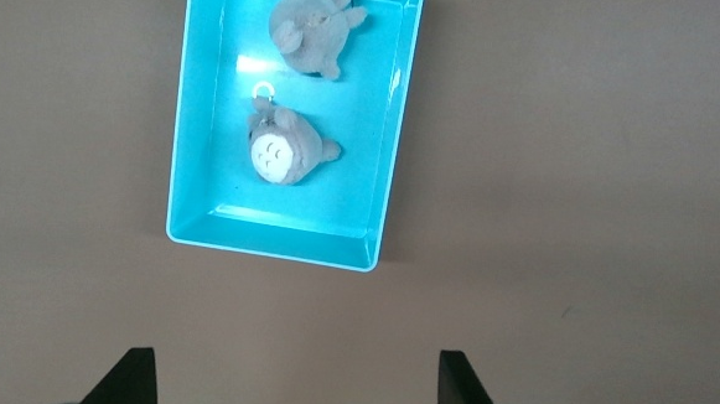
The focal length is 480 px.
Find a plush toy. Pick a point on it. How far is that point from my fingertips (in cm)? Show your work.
Where the fingertips would meet: pixel (297, 377), depth ≈ 16.4 cm
Plush toy: pixel (311, 22), depth ≈ 51.6 cm
Ahead = object depth - fingertip depth = 51.6 - 16.4 = 35.2 cm
Right of the fingertips ≈ -0.7 cm
Down from the fingertips ≈ -24.8 cm
Total distance = √(ahead² + right² + down²) = √(35.2² + (-0.7)² + (-24.8)²) = 43.1 cm
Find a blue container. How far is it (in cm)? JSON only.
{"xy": [325, 221], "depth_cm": 63.6}
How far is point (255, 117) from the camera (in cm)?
58.4
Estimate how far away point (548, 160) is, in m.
0.609
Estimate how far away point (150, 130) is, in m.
0.628
